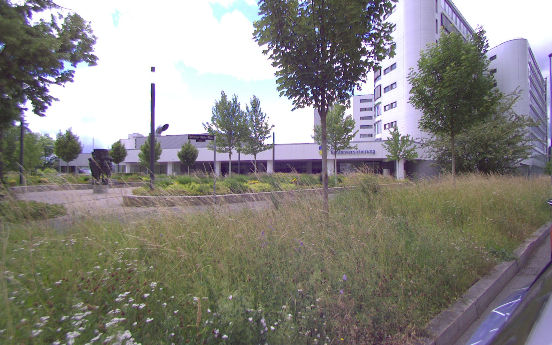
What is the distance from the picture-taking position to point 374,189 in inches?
344

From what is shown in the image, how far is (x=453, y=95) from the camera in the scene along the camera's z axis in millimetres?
10560

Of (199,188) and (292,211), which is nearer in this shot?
(292,211)

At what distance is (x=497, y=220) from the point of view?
6.25m

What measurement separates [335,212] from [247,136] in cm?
1709

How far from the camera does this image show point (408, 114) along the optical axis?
1821 inches

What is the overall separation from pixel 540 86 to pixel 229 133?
95.2 meters

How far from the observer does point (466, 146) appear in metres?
17.9

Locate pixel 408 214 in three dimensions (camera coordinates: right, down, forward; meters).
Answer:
(2.90, 0.92, 6.06)

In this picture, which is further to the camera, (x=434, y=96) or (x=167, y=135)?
(x=167, y=135)

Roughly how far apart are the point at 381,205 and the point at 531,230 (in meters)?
3.15

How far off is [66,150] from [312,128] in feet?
86.2

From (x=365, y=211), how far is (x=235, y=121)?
14.4 m

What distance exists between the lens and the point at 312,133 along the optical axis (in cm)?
2173

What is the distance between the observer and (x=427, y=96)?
38.5ft

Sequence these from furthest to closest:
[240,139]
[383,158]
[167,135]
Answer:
1. [167,135]
2. [383,158]
3. [240,139]

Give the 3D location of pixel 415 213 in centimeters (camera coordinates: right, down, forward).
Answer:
(343, 102, 684)

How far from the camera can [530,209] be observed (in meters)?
7.86

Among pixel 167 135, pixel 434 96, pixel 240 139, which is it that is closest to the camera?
pixel 434 96

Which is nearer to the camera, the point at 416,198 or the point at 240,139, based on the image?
the point at 416,198

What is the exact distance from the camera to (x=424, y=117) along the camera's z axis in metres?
12.1

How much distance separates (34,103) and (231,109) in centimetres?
1185

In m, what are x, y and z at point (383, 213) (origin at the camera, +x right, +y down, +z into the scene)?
(2.54, 0.99, 6.56)
